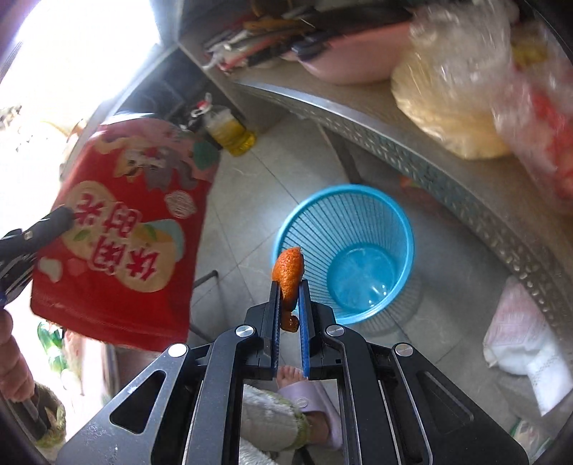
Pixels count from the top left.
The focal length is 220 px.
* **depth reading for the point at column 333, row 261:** 51.7 cm
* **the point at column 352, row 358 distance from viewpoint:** 6.2 cm
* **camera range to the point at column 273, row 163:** 87.9 cm
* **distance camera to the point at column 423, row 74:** 18.3 cm
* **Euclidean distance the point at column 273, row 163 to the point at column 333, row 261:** 54.5 cm
